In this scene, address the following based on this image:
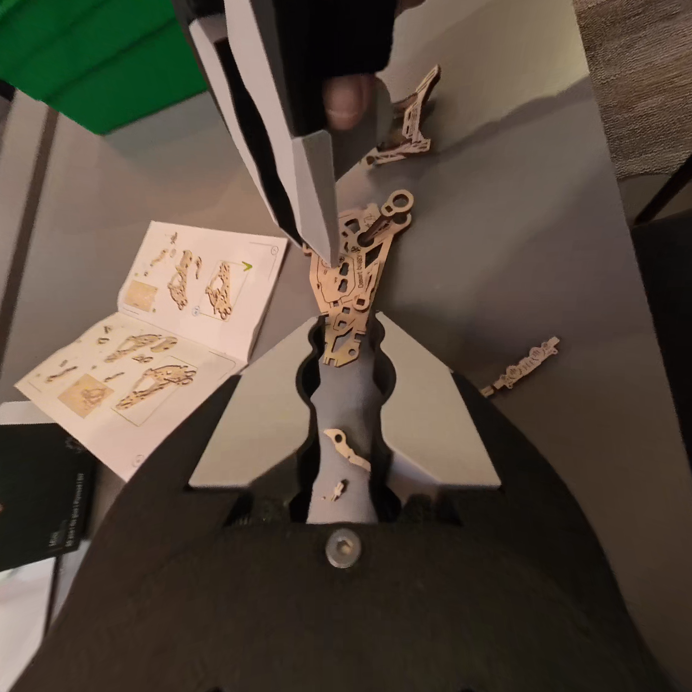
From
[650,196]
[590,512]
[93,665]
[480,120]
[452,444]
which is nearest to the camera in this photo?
[93,665]

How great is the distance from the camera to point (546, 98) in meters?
0.147

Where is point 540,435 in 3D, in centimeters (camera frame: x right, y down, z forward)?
(8.3, 3.8, 12.3)

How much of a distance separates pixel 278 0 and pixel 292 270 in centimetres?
12.7

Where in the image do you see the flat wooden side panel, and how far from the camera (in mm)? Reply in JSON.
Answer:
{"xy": [348, 291], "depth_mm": 159}

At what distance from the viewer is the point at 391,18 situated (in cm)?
9.4

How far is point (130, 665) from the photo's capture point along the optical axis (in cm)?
3.8

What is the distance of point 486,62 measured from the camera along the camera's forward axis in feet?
0.539

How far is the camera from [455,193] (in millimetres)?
158

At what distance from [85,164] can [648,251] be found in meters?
0.529

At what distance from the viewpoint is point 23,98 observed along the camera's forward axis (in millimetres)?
490

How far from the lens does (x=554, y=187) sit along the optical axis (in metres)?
0.139

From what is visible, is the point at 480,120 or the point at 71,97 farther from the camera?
the point at 71,97

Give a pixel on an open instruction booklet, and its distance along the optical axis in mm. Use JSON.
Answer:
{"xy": [179, 337], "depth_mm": 223}

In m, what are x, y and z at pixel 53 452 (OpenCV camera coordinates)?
(-0.214, 0.078, 0.212)

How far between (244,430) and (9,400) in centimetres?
42.6

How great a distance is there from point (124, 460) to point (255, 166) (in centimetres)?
16.9

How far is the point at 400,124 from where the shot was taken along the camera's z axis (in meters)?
0.174

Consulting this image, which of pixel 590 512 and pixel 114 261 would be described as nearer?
pixel 590 512

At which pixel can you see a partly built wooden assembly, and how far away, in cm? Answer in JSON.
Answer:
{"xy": [408, 123], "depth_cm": 16.8}

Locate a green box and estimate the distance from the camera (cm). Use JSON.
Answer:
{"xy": [93, 56], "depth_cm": 24.7}
